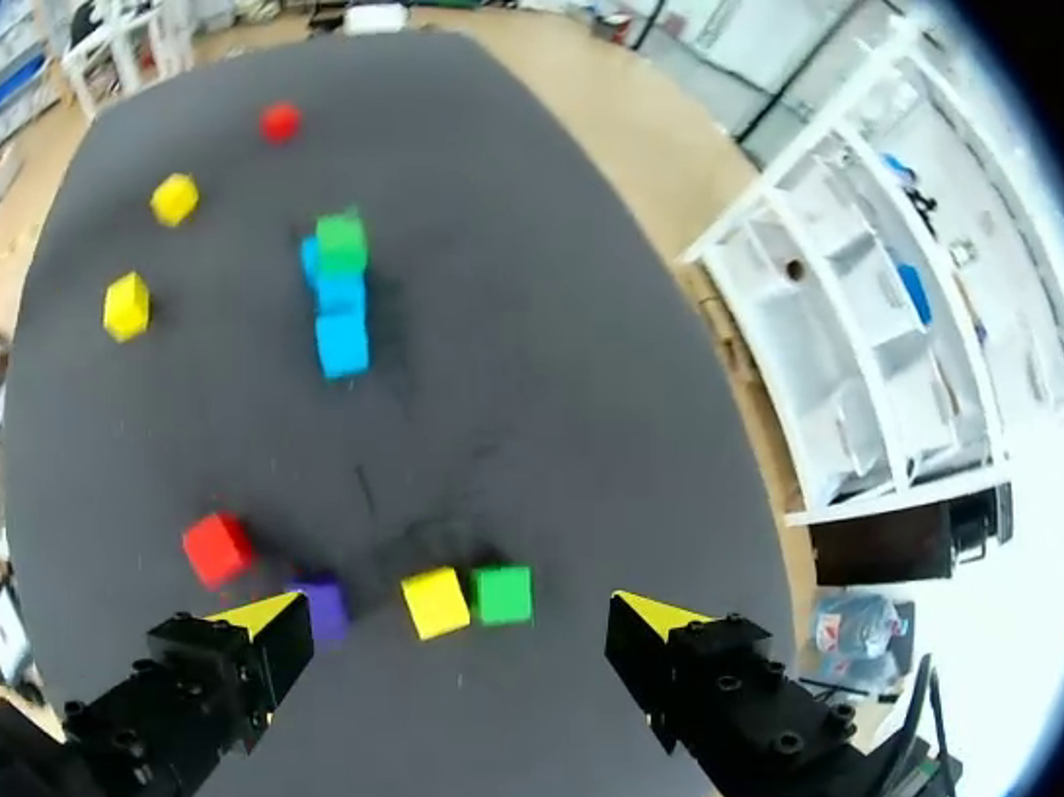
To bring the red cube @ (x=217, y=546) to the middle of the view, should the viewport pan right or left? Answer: Left.
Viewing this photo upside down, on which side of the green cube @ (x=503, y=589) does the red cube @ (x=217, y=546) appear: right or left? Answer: Right.
